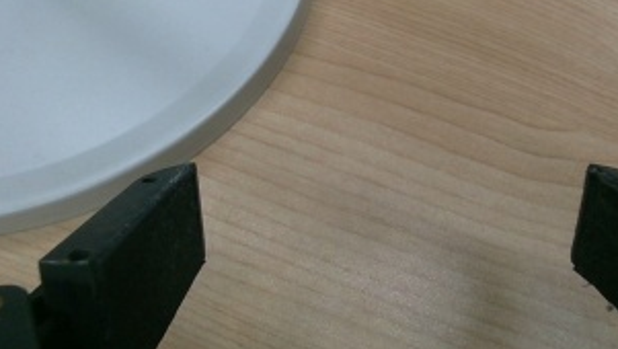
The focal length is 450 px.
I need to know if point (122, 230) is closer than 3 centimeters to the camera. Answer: no
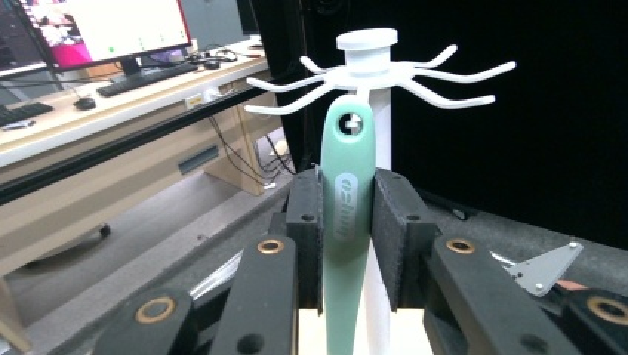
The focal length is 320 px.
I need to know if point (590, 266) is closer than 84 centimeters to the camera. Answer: no
